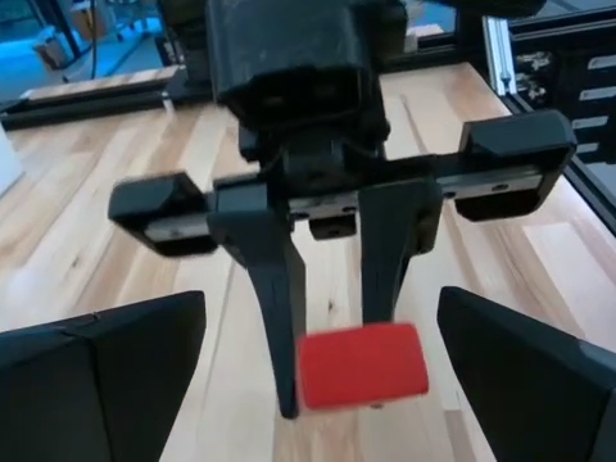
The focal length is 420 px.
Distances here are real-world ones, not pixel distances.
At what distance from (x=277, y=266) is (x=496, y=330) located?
0.09m

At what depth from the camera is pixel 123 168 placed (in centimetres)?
47.3

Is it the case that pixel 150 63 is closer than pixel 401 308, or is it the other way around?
pixel 401 308

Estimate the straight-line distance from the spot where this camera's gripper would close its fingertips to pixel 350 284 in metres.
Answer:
0.19

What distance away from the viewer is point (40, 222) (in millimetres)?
410

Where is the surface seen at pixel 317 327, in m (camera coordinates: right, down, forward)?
(0.006, 0.063, 0.271)

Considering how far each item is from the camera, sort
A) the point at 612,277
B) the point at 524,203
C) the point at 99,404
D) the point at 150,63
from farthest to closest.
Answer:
the point at 150,63 → the point at 612,277 → the point at 524,203 → the point at 99,404

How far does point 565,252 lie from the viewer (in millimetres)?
295

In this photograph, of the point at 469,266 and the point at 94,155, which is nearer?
the point at 469,266

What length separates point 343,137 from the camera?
159 mm

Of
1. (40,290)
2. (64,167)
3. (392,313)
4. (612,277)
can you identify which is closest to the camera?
(392,313)

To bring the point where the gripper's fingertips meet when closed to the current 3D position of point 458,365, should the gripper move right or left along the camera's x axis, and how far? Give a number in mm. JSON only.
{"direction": "right", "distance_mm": 32}

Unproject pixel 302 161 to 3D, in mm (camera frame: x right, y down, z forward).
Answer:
(-3, -27, 160)

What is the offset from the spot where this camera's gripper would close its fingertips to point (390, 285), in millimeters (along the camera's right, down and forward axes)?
(26, -1, 41)

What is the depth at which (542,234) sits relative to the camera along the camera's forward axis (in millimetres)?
310

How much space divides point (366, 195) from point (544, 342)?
87 millimetres

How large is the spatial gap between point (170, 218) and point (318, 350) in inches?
4.45

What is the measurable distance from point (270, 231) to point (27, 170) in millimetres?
498

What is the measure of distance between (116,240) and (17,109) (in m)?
0.45

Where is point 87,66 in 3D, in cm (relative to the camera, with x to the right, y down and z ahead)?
(-192.7, -144.3, 351.4)

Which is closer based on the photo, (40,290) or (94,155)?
(40,290)

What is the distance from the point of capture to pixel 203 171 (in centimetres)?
44.3

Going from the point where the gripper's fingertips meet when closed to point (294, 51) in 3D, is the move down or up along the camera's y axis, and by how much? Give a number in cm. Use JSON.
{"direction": "up", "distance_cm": 7.3}

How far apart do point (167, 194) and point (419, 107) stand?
392 mm

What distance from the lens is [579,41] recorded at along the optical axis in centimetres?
54.4

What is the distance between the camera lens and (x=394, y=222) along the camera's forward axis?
152 millimetres

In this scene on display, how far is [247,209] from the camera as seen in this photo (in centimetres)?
16.0
